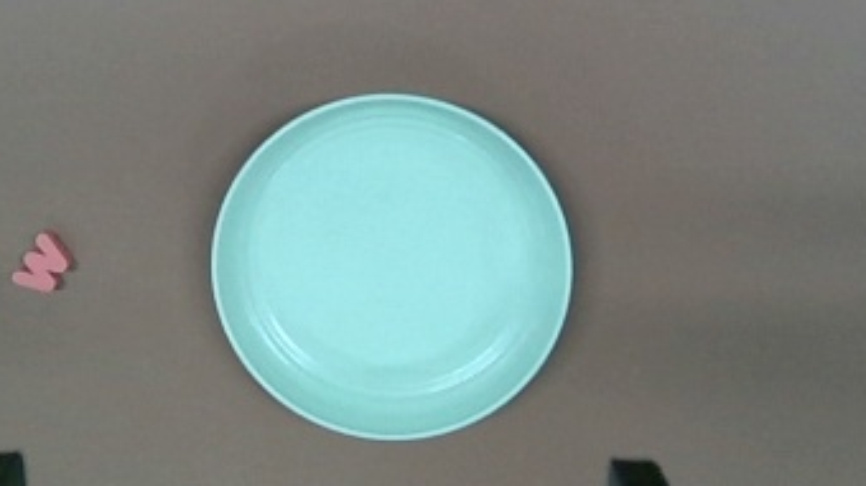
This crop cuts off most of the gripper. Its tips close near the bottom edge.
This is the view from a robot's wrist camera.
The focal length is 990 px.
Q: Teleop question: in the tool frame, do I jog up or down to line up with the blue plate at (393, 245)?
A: down
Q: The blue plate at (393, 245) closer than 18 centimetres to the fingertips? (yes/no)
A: no
